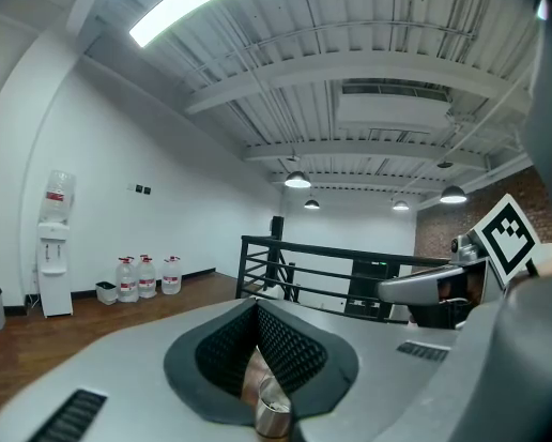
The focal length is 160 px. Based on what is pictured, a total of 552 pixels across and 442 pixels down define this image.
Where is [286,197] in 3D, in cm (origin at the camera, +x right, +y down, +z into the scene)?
(38.9, -88.6, 604.3)

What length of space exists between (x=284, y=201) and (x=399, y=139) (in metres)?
4.210

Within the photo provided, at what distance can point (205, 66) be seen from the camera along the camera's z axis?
4.578 feet

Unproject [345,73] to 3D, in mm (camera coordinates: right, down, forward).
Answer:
(735, -1455, 1212)

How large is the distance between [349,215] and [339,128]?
368.3 centimetres

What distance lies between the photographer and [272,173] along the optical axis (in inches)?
198.53

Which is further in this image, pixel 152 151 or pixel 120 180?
pixel 152 151

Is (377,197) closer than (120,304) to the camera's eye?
No

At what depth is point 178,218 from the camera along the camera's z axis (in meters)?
2.165

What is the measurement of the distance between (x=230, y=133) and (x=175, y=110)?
4.270ft

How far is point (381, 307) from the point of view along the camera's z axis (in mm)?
1163

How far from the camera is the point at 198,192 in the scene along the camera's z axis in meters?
2.475

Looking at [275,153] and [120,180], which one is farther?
[275,153]

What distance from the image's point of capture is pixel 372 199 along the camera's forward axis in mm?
5036

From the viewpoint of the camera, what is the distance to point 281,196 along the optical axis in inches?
239.82

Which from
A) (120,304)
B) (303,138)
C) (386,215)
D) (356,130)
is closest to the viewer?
(120,304)

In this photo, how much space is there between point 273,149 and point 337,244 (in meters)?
3.729

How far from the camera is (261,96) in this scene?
6.523 feet

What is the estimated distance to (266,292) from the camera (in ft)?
7.702

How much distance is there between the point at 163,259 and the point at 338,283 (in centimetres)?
506.7

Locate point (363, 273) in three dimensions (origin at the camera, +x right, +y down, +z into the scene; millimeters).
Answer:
(2906, 1740, 5003)

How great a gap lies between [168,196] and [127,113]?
1212 mm

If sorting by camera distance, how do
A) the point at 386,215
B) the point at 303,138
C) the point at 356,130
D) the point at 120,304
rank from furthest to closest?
the point at 386,215, the point at 303,138, the point at 356,130, the point at 120,304
